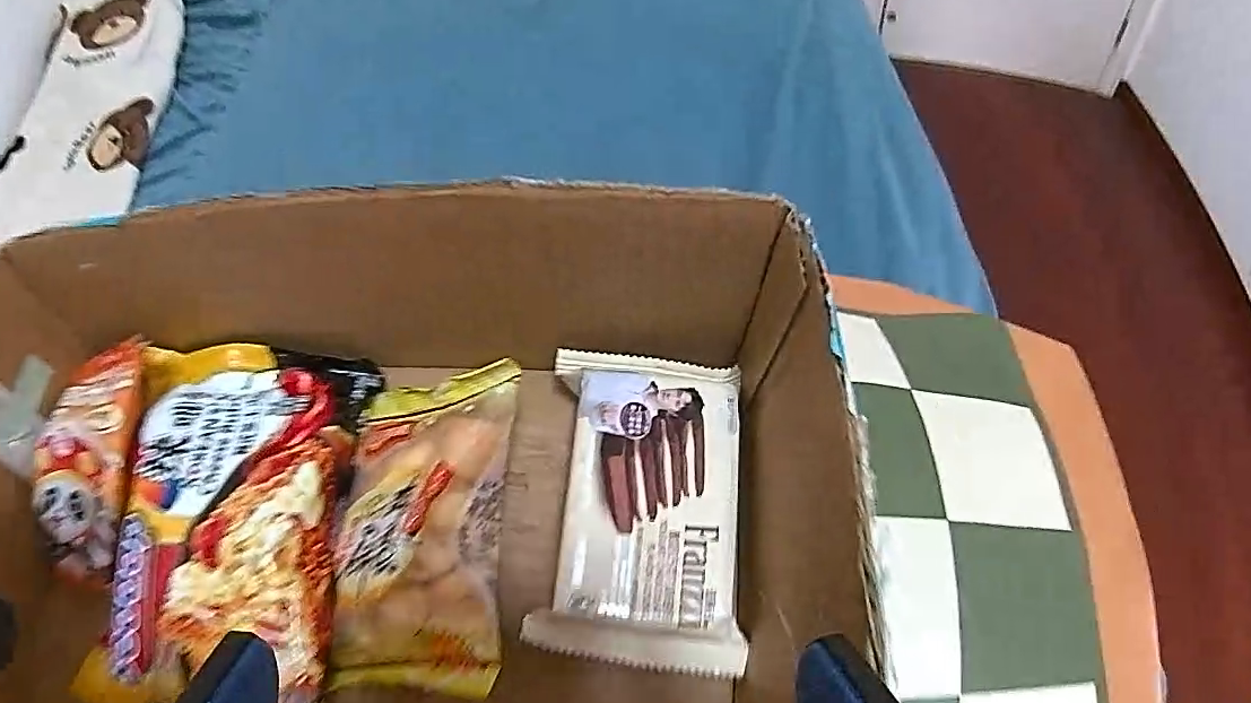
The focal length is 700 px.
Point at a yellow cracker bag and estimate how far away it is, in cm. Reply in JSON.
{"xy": [427, 529], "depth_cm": 24.4}
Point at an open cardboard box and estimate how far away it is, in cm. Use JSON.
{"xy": [427, 258], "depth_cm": 23.9}
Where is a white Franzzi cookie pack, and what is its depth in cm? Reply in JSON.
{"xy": [653, 506], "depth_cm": 24.6}
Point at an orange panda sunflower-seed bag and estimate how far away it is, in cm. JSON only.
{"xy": [83, 461], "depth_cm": 25.2}
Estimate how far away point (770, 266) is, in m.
0.22
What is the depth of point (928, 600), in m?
0.25
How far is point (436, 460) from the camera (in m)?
0.25
